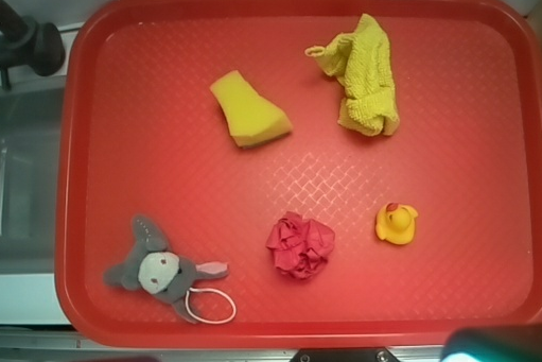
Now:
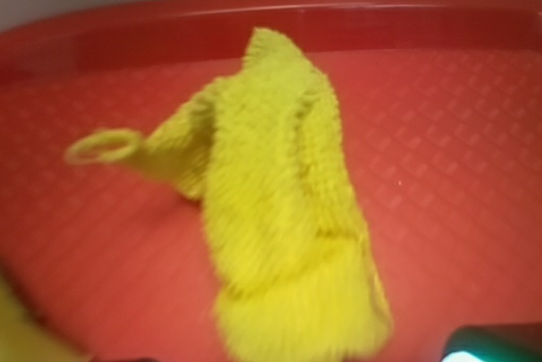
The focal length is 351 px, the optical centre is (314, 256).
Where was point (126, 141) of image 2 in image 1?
[319, 50]
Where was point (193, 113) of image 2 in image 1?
[339, 42]
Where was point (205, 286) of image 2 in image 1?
[330, 110]
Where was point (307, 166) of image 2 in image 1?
[378, 63]
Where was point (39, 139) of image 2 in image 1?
[257, 45]
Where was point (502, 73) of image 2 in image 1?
[462, 33]
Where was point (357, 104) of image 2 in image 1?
[395, 42]
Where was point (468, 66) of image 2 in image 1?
[447, 28]
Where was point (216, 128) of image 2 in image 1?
[352, 49]
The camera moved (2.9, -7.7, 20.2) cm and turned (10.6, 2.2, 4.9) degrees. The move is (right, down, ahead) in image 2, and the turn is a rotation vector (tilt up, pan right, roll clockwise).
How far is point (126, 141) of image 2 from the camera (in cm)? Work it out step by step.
Same point in image 1: (319, 50)
Lens distortion: too large to triangulate
Depth by eye ≈ 8.5 cm
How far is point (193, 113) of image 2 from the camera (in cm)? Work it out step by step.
Same point in image 1: (339, 42)
Lens distortion: too large to triangulate
Depth by eye ≈ 9.2 cm
